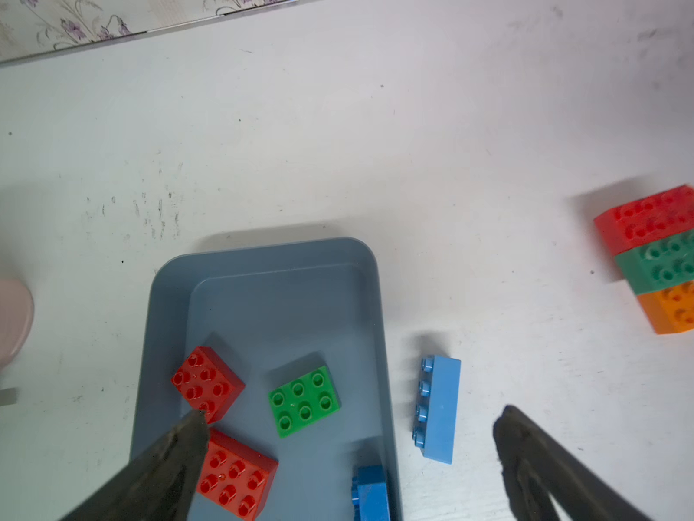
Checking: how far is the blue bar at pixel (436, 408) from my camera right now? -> 20.6 centimeters
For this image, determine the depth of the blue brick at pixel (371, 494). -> 19.5 centimeters
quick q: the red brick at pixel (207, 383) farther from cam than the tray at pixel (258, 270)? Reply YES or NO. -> NO
